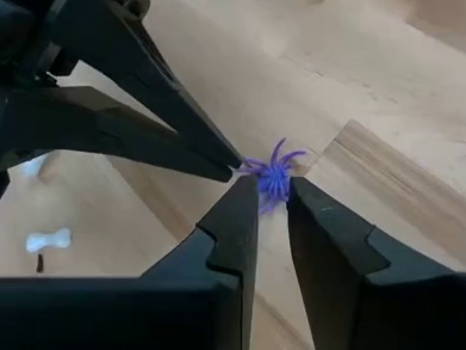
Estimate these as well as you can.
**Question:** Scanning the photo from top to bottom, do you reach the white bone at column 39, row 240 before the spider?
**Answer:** No

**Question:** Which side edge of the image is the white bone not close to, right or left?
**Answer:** Right

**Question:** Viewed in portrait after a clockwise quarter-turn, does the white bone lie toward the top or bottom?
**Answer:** Top

